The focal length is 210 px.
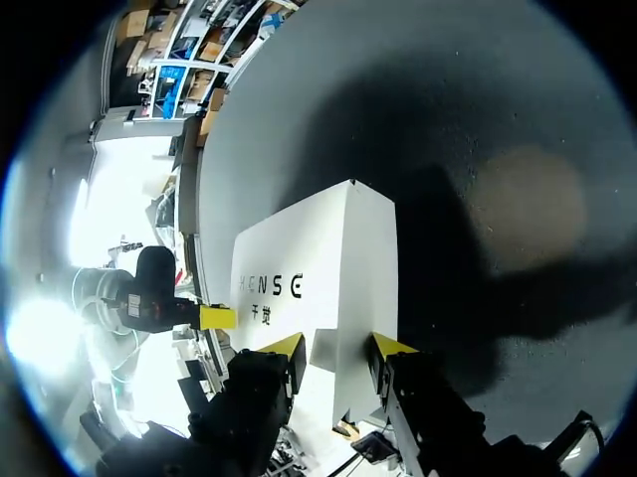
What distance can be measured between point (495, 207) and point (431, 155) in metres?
0.052

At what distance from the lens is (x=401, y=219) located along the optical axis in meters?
0.136

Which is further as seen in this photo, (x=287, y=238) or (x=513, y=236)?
(x=287, y=238)

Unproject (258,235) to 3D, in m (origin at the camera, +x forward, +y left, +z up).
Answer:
(0.187, 0.071, 0.018)

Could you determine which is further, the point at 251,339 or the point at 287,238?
the point at 251,339

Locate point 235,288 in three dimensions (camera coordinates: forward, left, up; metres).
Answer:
(0.222, 0.114, -0.040)

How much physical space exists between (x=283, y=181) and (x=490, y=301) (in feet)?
0.772

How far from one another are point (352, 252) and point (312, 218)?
34mm

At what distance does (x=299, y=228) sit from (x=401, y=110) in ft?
0.378

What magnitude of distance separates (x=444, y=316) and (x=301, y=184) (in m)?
0.181

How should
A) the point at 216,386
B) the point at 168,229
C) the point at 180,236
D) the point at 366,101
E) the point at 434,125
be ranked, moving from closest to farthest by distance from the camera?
the point at 434,125
the point at 366,101
the point at 180,236
the point at 216,386
the point at 168,229

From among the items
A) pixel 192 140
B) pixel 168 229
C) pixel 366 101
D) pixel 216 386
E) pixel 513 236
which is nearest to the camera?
pixel 513 236

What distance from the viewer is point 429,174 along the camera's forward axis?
0.118m

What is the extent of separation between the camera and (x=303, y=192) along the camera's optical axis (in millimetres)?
208

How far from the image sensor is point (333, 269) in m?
0.102

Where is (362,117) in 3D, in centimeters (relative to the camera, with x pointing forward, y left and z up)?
(14.7, -2.4, 11.4)

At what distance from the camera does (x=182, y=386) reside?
1978 millimetres

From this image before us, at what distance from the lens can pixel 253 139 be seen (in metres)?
0.295

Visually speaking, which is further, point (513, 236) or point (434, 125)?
point (434, 125)

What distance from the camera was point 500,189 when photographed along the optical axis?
8.7 centimetres

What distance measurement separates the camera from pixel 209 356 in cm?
111.5

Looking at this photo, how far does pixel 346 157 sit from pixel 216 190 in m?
0.444

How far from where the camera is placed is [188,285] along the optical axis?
1124 mm
